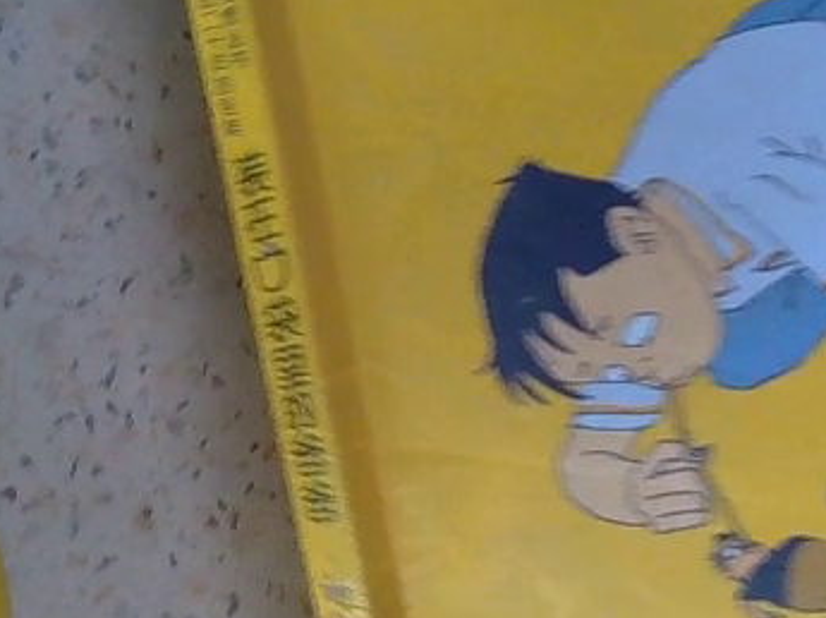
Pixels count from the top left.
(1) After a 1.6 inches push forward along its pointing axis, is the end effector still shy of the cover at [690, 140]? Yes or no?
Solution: yes
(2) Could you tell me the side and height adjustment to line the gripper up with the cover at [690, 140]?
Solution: right: 1.5 inches, then up: 1.0 inches
